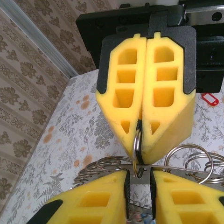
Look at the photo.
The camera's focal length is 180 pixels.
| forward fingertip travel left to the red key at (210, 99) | 35 cm |
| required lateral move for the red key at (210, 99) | Right |
